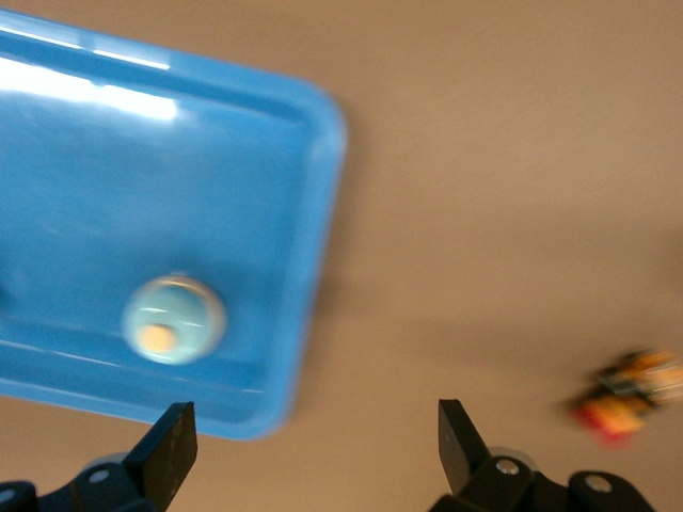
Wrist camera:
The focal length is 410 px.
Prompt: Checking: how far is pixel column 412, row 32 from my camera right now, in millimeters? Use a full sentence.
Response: From the lens, pixel column 412, row 32 is about 274 mm away.

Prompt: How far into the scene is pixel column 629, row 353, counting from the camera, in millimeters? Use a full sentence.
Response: Pixel column 629, row 353 is at a depth of 332 mm.

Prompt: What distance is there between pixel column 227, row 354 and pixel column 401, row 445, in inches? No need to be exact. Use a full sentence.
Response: Between pixel column 227, row 354 and pixel column 401, row 445, the distance is 7 in.

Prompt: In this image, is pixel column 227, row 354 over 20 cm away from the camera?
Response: yes

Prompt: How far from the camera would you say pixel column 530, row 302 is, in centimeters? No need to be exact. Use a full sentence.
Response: The range from the camera to pixel column 530, row 302 is 32 cm.

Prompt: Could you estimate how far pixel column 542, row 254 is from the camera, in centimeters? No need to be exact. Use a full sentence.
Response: From where the picture was taken, pixel column 542, row 254 is about 31 cm away.

